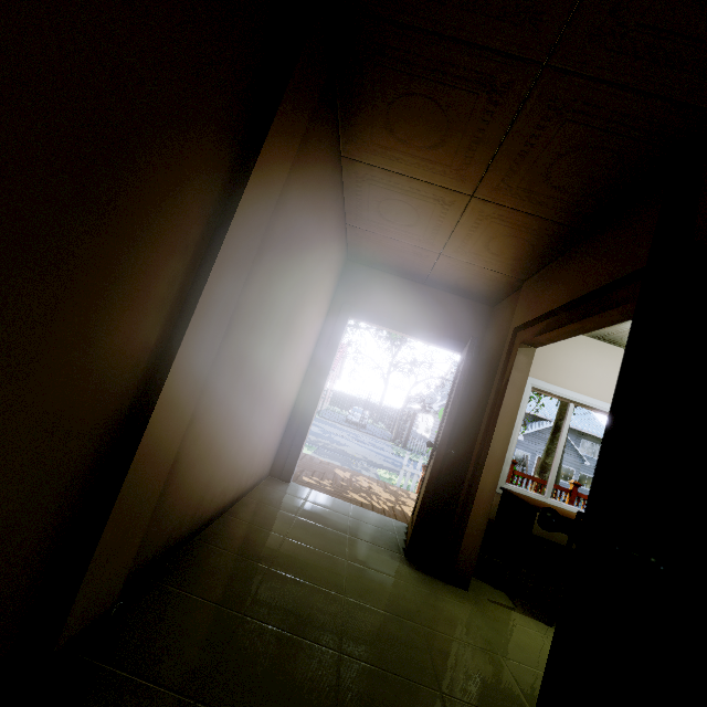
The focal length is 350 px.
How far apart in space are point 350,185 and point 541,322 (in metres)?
1.92

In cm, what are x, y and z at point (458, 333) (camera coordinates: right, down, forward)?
(129, -25, 432)

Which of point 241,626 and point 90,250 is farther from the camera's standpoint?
point 241,626

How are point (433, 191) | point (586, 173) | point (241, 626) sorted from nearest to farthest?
point (241, 626) < point (586, 173) < point (433, 191)

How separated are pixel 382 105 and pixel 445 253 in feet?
5.52

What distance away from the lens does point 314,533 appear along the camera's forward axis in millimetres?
2975

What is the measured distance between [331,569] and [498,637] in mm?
1175

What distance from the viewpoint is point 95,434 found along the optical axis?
3.45 feet

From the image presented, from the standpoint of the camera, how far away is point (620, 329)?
150 inches

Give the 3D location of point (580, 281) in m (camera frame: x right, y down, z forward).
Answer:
(1.54, -0.49, 2.39)

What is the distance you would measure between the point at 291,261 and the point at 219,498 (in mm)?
1721

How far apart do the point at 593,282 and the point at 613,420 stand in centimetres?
168

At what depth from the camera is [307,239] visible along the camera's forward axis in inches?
97.9

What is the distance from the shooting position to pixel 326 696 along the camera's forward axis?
1.43 m

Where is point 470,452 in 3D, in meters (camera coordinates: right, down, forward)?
(1.15, 0.97, 3.47)

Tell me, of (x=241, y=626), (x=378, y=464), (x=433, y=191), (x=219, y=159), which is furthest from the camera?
(x=378, y=464)

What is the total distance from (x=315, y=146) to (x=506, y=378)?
95.0 inches

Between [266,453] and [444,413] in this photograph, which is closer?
[266,453]

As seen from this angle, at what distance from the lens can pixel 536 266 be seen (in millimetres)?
3154

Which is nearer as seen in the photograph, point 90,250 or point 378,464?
point 90,250

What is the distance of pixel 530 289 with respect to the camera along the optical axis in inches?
127

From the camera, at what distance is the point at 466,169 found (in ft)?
7.55

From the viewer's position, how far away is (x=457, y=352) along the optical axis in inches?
171
